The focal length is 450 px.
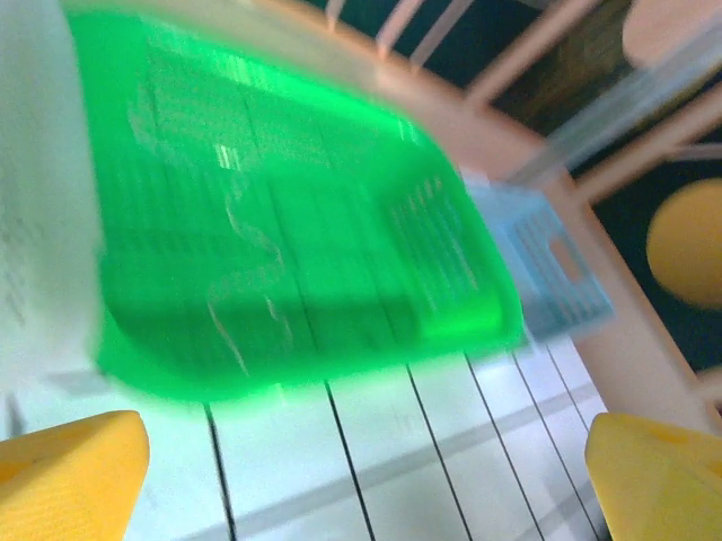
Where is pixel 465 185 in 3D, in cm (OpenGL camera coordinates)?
(12.4, 10.2, -52.1)

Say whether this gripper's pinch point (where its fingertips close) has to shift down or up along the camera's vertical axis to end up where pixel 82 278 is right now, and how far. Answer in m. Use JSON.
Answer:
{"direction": "up", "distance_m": 0.032}

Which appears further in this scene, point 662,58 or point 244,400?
point 662,58

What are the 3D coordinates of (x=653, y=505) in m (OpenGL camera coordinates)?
(0.050, -0.040, -0.075)

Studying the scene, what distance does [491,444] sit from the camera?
447mm

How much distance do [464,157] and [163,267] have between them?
21.72 inches

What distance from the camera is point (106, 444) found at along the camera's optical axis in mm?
80

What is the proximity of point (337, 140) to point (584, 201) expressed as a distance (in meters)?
0.511

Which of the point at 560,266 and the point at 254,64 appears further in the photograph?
the point at 560,266

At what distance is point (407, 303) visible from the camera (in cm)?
46.8

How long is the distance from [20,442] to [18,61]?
8.68 inches

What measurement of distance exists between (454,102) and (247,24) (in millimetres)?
299

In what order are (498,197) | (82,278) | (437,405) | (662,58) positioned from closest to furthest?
(82,278) < (437,405) < (498,197) < (662,58)

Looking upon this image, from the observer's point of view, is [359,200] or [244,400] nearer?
[244,400]

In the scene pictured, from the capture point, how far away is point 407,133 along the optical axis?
1.548 ft

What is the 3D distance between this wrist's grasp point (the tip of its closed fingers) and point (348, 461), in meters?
0.263

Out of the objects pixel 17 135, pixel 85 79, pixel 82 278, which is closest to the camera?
pixel 82 278

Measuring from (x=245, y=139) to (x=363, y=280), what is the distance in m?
0.171

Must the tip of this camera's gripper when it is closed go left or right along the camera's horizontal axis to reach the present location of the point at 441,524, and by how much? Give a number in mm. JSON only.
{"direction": "right", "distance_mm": 65}

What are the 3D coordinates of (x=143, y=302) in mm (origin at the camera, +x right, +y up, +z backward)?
(-141, -19, -290)

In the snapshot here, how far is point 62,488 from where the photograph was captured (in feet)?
0.227

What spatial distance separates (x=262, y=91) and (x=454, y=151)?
412mm

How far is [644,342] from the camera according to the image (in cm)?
68.0

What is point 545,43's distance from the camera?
554mm

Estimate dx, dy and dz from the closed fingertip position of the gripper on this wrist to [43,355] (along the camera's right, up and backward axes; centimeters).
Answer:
(-11.2, 0.5, -6.1)

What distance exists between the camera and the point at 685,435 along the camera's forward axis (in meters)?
0.079

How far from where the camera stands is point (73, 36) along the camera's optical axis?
0.248m
